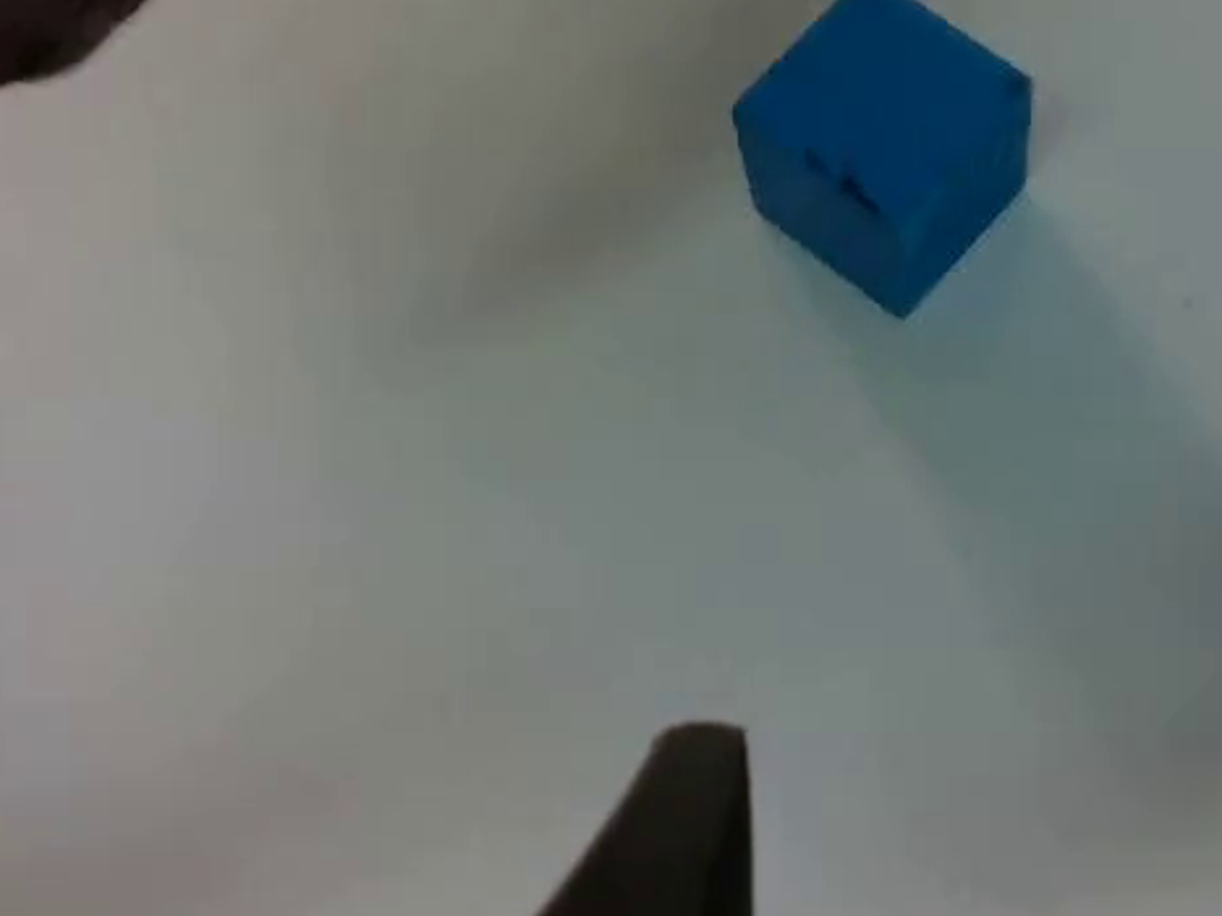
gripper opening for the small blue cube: 6.4 centimetres.
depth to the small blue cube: 35.2 centimetres.
